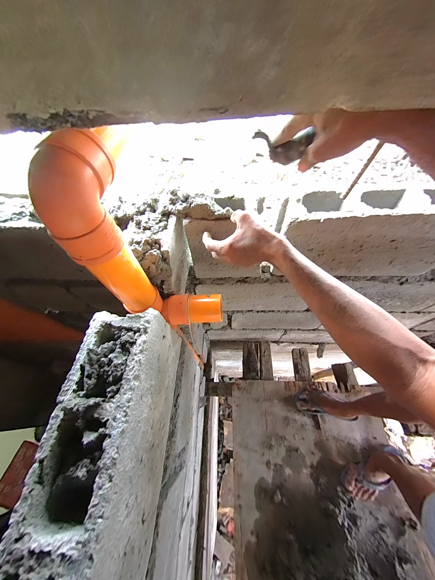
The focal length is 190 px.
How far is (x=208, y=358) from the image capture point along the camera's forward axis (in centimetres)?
105.5

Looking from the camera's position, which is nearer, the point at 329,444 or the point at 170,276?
the point at 170,276

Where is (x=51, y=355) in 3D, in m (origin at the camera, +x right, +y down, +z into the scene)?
(-1.347, 0.530, 1.534)

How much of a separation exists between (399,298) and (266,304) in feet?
1.376

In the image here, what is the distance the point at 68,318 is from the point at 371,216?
1037 millimetres

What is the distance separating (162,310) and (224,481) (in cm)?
268.5

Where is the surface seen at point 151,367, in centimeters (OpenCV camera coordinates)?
(-9.8, 11.5, 28.3)

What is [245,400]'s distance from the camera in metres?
0.860

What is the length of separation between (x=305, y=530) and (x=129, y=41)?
3.780 ft

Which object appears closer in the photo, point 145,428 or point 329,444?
point 145,428

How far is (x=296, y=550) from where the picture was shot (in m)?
0.612

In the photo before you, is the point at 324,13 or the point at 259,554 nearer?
the point at 324,13

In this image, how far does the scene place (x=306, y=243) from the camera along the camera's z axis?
41.1cm

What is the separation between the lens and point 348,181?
14.46 inches

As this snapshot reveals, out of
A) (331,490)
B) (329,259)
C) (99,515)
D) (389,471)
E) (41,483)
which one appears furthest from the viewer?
(331,490)

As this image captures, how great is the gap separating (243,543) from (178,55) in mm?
1158

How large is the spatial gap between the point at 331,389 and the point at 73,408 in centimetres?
98.6

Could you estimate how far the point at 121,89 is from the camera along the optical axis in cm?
13.4

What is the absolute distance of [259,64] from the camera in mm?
123

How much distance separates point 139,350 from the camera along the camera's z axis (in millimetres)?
255

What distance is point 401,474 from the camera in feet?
1.918

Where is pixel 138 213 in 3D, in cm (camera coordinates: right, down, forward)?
(-16.0, -15.4, 38.3)

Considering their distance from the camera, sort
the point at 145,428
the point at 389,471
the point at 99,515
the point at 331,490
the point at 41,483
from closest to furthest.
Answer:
the point at 99,515 → the point at 41,483 → the point at 145,428 → the point at 389,471 → the point at 331,490
